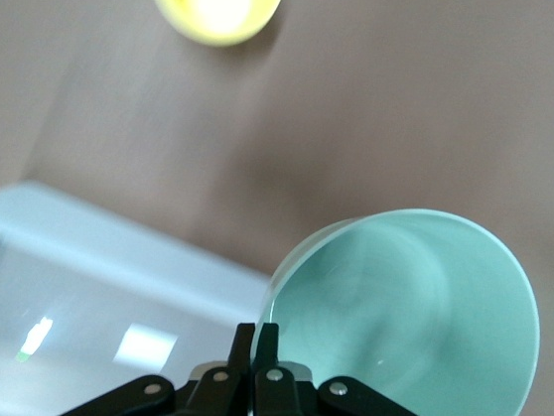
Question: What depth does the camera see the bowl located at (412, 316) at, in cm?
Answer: ~19.7 centimeters.

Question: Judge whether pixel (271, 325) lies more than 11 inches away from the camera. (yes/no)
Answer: No.

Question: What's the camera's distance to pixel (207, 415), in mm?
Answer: ~93 millimeters.

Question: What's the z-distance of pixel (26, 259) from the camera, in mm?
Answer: ~326 millimeters.

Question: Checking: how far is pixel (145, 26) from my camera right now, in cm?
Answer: ~29.1 centimeters.

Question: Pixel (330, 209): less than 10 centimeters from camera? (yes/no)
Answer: No.

